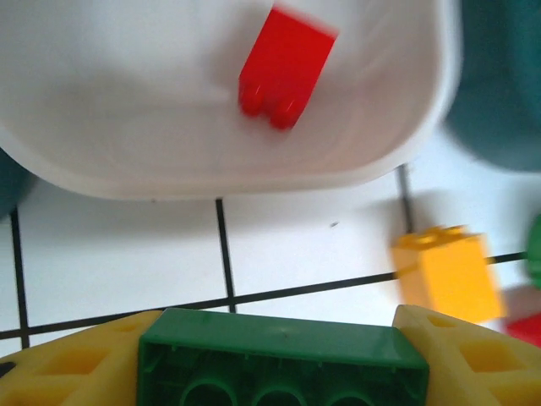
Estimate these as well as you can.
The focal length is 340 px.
Can you see whether pixel (88,351) or pixel (260,161) is farther from the camera? pixel (260,161)
Pixel (277,382) is how far from the camera in cm? Leave out the unit. 7.2
I'd like to know how much farther pixel (516,269) is than pixel (293,370) from where the camera is. Use cm. Leave out the unit. 10.9
